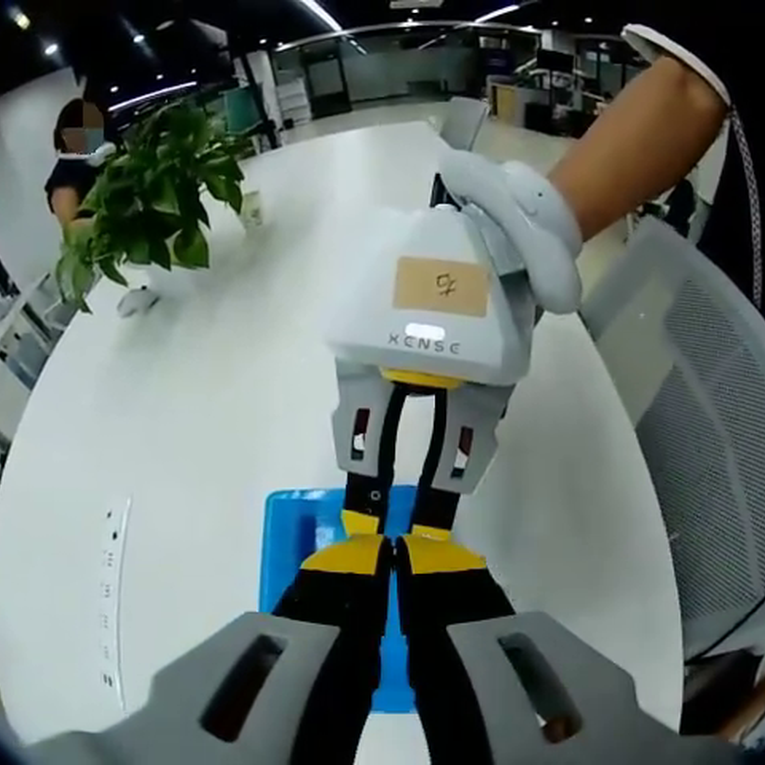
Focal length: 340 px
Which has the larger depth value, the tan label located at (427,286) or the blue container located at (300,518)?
That would be the blue container.
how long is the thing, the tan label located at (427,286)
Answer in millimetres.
It's 26 mm long.
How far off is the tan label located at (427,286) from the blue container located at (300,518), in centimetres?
approx 24.4 cm
